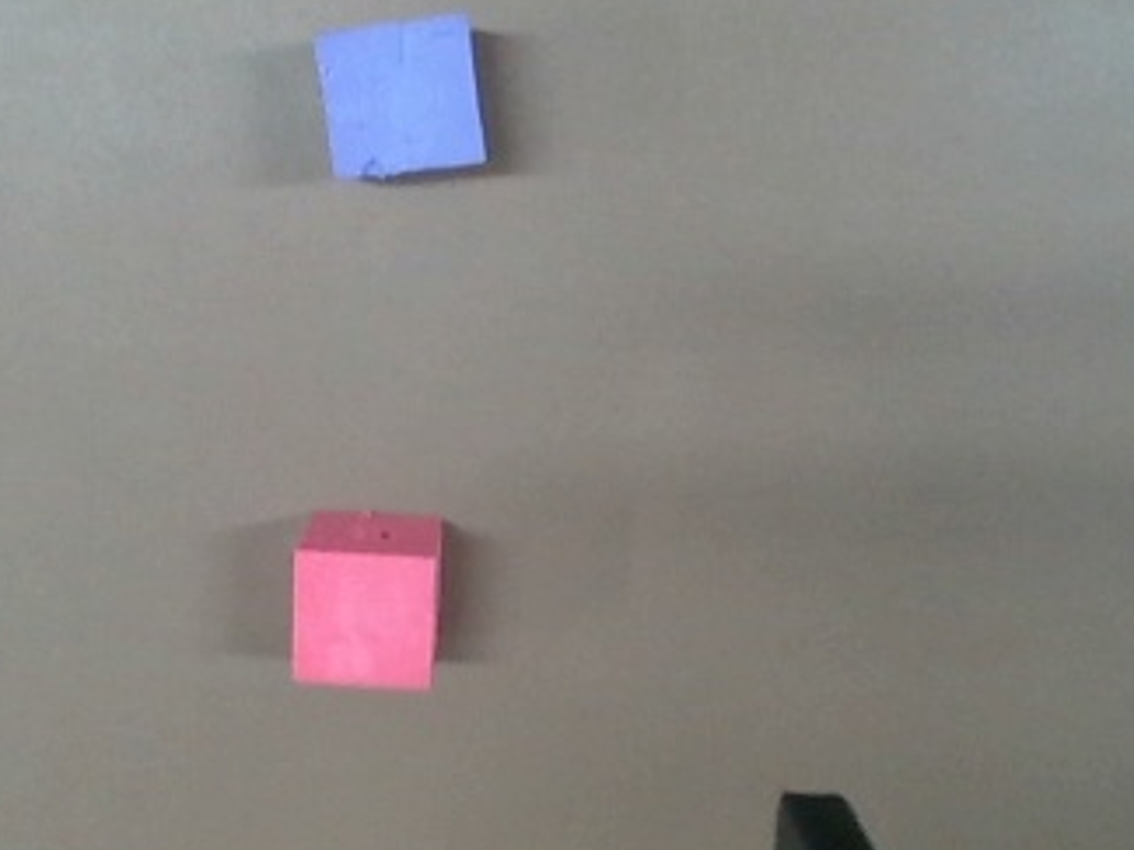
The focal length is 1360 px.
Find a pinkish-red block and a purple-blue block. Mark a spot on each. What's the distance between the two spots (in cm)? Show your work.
Pinkish-red block: at (369, 568), depth ≈ 57.3 cm
Purple-blue block: at (393, 78), depth ≈ 53.9 cm
Offset across the image ≈ 20.0 cm
Depth offset = 57.3 − 53.9 = 3.4 cm
Distance = √(offset across the image² + depth offset²) = √(20.0² + 3.4²) = 20.3 cm
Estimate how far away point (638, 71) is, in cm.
59.3
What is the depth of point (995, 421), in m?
0.61
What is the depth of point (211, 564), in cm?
63.1
